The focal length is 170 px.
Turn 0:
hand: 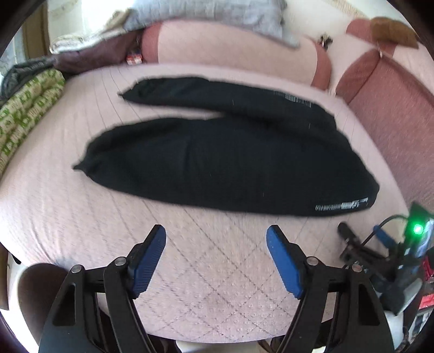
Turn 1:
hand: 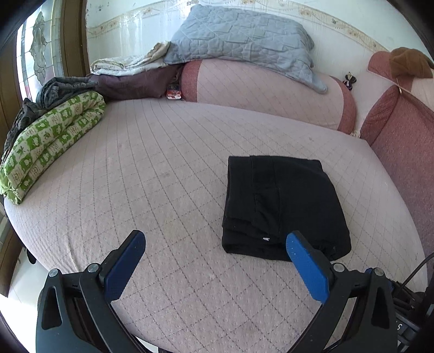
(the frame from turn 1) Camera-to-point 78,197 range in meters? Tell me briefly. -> It's 0.241 metres away.
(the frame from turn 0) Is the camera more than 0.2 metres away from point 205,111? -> yes
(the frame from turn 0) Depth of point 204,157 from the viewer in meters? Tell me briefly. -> Around 0.216 metres.
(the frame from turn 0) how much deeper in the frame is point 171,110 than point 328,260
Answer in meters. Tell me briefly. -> Around 0.130 metres, I think.
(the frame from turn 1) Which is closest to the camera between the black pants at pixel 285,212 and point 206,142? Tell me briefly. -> The black pants at pixel 285,212, by the look of it.
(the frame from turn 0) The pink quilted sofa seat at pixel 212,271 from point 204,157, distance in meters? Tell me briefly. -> roughly 0.139 metres
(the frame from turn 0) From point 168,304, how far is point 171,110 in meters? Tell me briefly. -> 0.307 metres
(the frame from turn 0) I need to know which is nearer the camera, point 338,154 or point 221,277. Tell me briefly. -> Point 221,277 is nearer.
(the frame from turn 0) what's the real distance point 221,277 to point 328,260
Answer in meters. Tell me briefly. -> It's about 0.141 metres.
